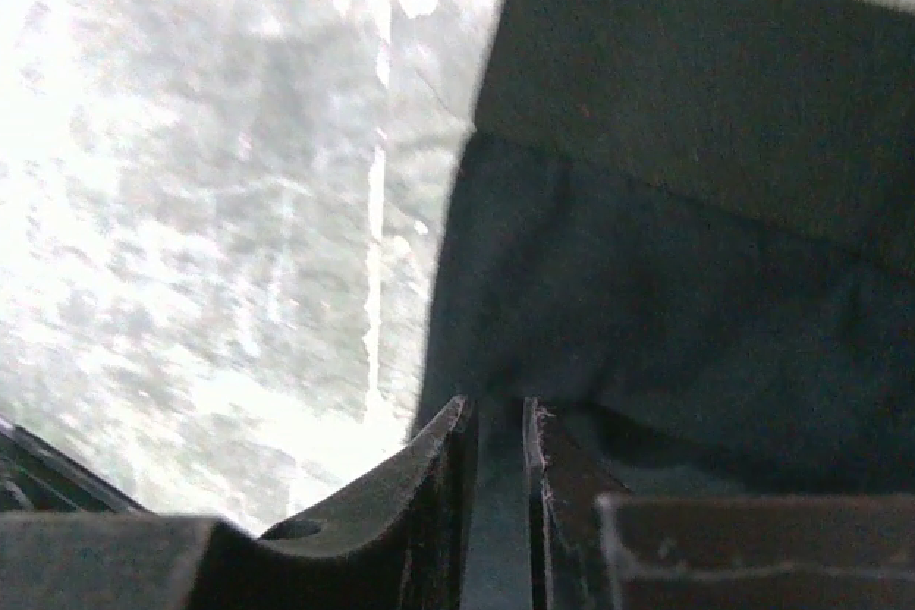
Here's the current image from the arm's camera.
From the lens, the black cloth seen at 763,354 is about 12.7 centimetres away.
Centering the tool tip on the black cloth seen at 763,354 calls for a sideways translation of 5.3 centimetres to the right.
